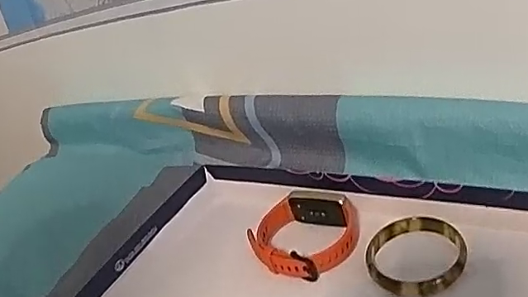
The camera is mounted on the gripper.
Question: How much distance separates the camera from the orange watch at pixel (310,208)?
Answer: 0.343 m

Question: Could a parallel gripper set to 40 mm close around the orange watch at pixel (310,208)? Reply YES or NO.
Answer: NO

